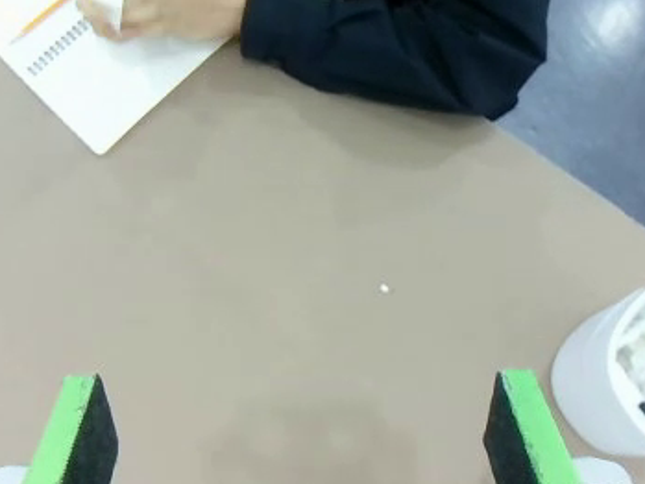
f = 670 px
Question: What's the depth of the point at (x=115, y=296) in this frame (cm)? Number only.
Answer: 61.6

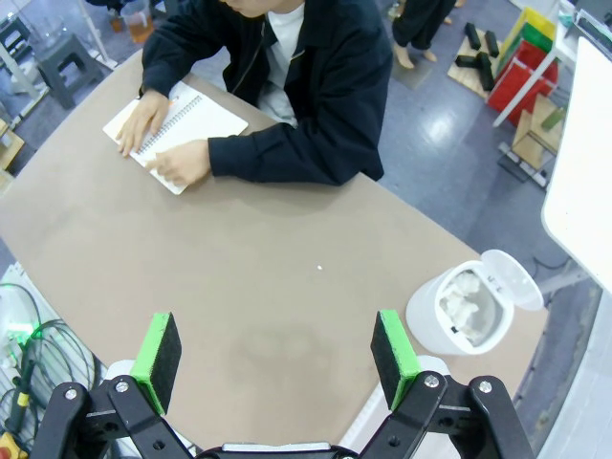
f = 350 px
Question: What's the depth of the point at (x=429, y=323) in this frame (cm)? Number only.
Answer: 50.7

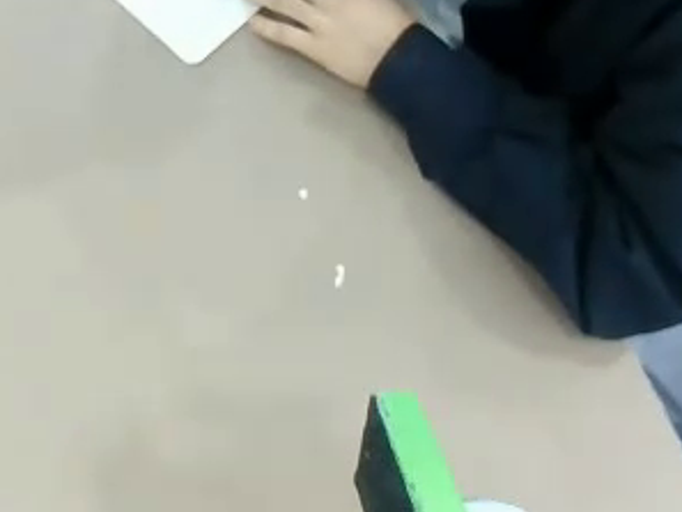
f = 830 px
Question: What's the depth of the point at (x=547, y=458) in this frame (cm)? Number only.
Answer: 57.8

